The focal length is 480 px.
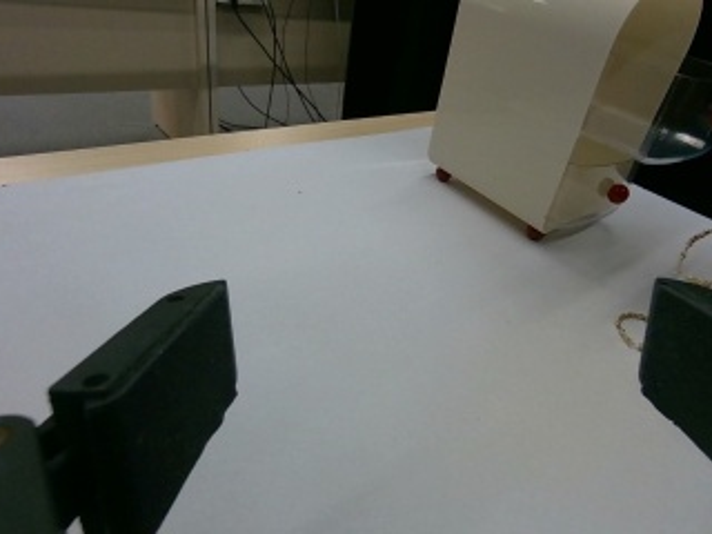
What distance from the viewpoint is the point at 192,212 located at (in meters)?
0.394

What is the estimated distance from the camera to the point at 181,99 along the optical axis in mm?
1703

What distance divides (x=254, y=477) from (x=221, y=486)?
14 mm

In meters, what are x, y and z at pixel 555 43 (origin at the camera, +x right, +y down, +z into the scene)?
(0.149, -0.168, 0.348)

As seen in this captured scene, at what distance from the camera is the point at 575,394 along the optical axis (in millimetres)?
279

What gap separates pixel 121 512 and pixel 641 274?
441mm

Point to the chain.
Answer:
(706, 261)

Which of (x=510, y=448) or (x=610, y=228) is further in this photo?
(x=610, y=228)

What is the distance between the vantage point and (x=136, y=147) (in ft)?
1.700

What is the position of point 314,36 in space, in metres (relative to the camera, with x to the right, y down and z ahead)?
(-0.146, -0.837, 1.771)

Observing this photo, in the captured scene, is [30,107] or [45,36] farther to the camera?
[30,107]

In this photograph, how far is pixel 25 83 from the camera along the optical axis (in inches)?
53.67

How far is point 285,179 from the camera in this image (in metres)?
0.463

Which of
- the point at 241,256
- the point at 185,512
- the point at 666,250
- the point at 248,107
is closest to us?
the point at 185,512

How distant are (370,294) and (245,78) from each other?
163.3 cm

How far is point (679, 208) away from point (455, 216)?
1.041ft

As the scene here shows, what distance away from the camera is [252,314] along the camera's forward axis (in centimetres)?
30.6

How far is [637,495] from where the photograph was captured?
0.748ft
